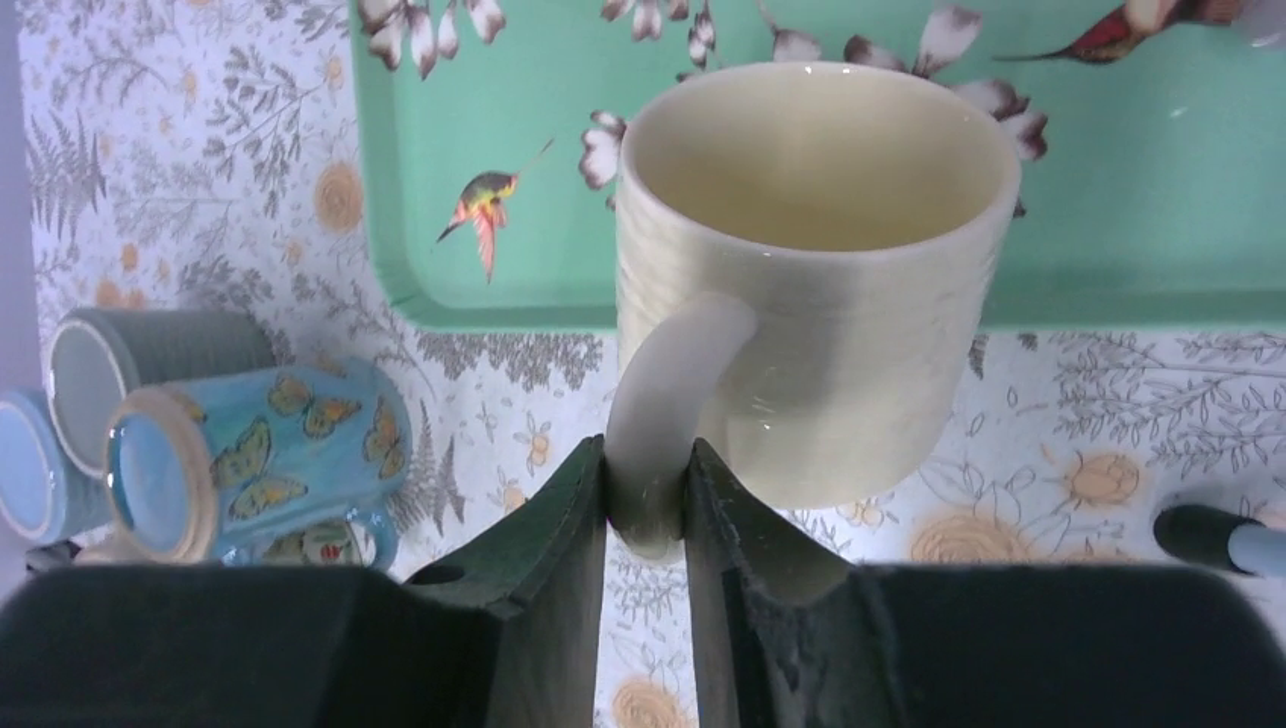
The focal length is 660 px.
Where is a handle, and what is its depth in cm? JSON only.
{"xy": [684, 355], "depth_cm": 12.1}
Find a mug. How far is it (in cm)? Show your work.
Position in the image: (819, 182)
Edge pixels: (804, 507), (823, 63)
Size in pixels = sqrt((823 - 804)^2 + (507 - 63)^2) = 444 px
True size ≈ 11.6 cm
Distance = focal length * true size / size in pixels = 660 * 11.6 / 444 = 17.2 cm
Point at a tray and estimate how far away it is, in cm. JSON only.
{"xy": [1145, 246], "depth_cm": 20.5}
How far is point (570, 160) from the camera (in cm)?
29.5
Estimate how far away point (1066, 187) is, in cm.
21.2
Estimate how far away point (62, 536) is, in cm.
41.6
